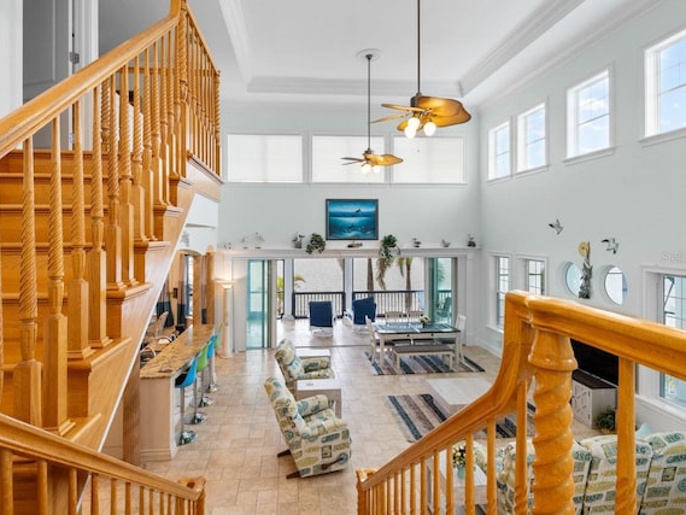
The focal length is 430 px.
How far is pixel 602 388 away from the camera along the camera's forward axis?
5107 mm

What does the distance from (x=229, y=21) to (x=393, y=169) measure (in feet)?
14.4

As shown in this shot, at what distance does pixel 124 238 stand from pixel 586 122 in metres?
6.44

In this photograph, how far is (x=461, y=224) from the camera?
356 inches

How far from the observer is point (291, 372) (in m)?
5.42

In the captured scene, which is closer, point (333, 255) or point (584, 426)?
point (584, 426)

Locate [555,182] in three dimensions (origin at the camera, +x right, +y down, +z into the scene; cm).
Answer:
(322, -114, 663)

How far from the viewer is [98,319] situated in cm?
143

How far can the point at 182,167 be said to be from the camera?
2.50 metres

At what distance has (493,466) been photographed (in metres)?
0.97

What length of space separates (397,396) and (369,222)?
146 inches

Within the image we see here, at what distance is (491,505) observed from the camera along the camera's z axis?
0.96 metres

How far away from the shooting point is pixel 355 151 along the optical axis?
879 centimetres

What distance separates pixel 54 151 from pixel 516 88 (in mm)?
7955

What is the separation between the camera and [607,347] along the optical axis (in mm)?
605

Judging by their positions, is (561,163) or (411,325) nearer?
(561,163)

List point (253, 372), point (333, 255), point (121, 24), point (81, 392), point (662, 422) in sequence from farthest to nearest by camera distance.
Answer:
point (333, 255)
point (253, 372)
point (121, 24)
point (662, 422)
point (81, 392)

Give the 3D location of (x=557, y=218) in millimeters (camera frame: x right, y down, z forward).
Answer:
(3221, -580, 6562)

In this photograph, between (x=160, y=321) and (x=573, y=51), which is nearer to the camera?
(x=573, y=51)

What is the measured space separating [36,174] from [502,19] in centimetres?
605

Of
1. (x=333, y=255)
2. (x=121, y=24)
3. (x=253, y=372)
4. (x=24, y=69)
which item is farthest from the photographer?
(x=333, y=255)

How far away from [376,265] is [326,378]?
317 inches

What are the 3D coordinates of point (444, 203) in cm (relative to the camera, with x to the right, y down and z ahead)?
(209, -112, 899)
